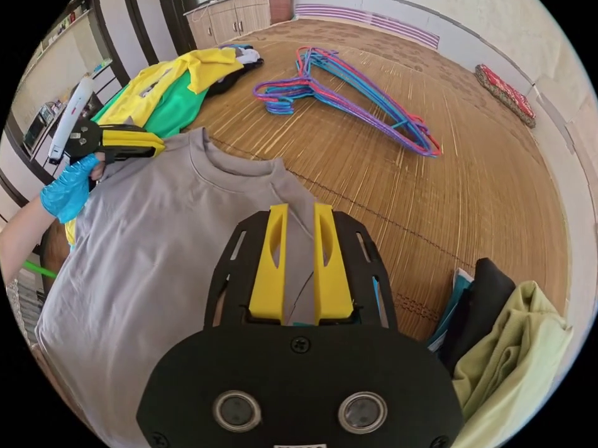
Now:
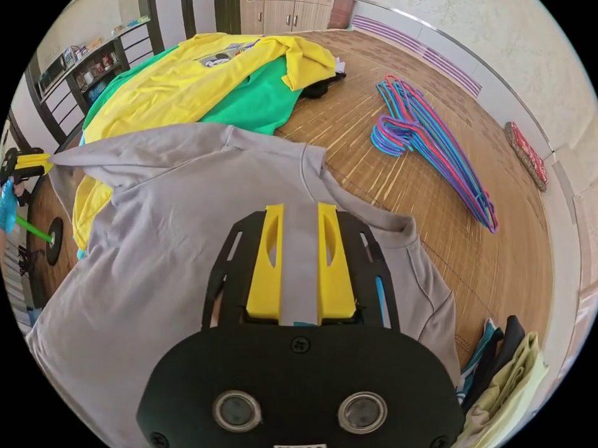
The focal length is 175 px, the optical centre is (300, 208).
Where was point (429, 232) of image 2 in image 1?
[324, 172]
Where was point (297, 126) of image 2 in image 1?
[201, 120]
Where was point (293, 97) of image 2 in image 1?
[199, 99]
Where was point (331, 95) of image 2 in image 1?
[239, 85]
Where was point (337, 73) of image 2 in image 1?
[247, 64]
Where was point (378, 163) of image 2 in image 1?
[268, 125]
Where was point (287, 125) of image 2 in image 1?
[194, 122]
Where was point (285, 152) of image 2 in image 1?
[181, 143]
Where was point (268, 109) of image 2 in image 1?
[177, 115]
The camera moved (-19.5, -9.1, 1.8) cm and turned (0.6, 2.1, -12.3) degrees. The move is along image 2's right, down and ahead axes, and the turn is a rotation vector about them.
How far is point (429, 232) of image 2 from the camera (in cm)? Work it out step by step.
In image 1: (324, 172)
Lens distortion: too large to triangulate
Estimated depth ≈ 27.0 cm
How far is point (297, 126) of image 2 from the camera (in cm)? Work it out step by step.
In image 1: (201, 120)
Lens distortion: too large to triangulate
Estimated depth ≈ 33.0 cm
